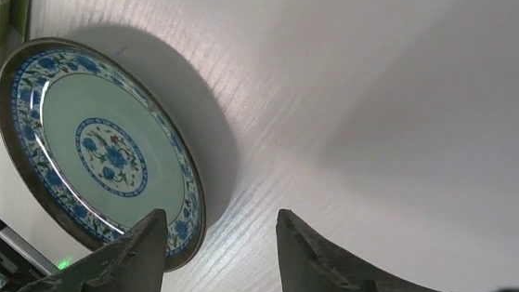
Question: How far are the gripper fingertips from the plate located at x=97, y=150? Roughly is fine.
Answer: About 11 centimetres.

